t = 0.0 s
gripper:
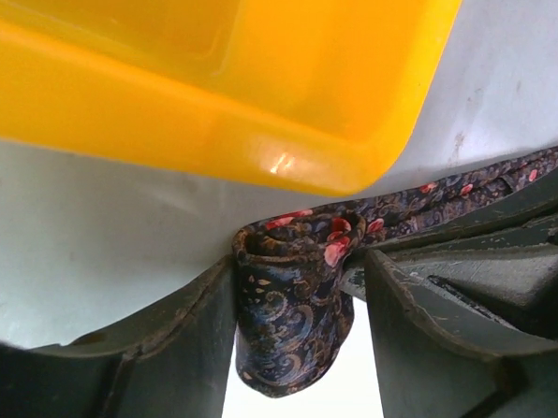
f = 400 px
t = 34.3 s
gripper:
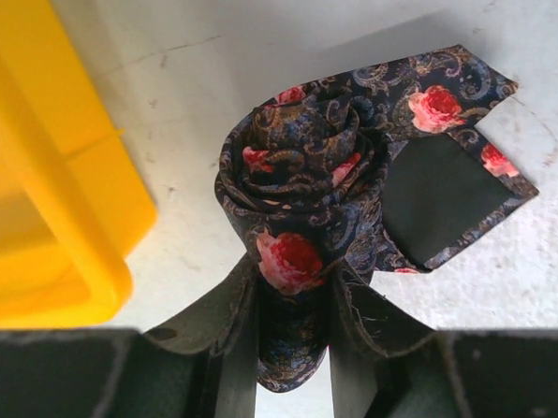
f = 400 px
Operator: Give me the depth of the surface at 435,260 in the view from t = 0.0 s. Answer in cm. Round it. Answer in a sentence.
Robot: The camera sees the surface at 435,260 in the view from t = 0.0 s at a depth of 14 cm.
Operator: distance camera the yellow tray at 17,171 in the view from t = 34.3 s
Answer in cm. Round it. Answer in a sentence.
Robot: The z-distance from the camera to the yellow tray at 17,171 in the view from t = 34.3 s is 14 cm.
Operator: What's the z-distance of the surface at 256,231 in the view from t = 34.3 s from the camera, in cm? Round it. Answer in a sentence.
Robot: By my estimate, the surface at 256,231 in the view from t = 34.3 s is 10 cm from the camera.
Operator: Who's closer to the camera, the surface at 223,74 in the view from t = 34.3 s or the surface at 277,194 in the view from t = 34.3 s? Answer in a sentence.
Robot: The surface at 223,74 in the view from t = 34.3 s and the surface at 277,194 in the view from t = 34.3 s differ in depth, and the closer of them is the surface at 277,194 in the view from t = 34.3 s.
